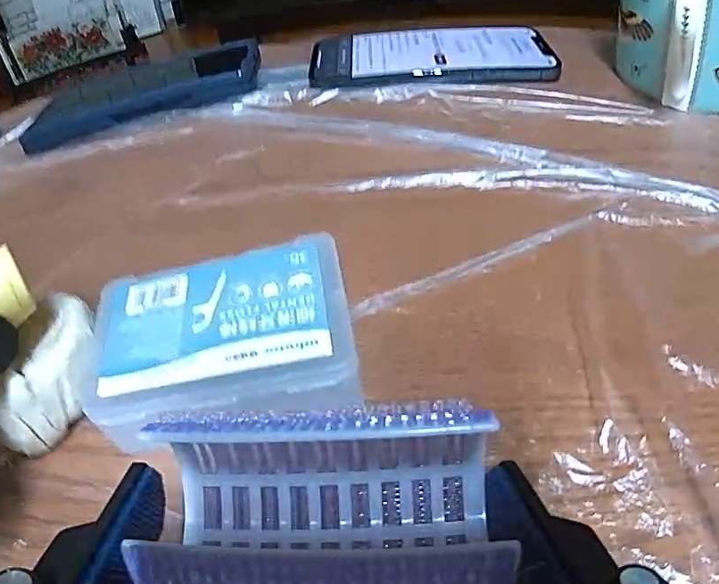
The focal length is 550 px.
Measured from the camera, the point at column 578, row 456 is 135 millimetres away.
The point at column 508, row 130 has a depth from the camera of 243 millimetres.
Taking depth into account, the point at column 194, row 15 and the point at column 578, row 456 are 1262 millimetres apart.
In terms of distance to the camera, between the point at column 331, row 446 and the point at column 119, row 444 the larger belongs to the point at column 119, row 444.
The point at column 143, row 482 is at a depth of 98 millimetres.
The point at column 331, row 446 and the point at column 143, row 482 are 39 millimetres apart.
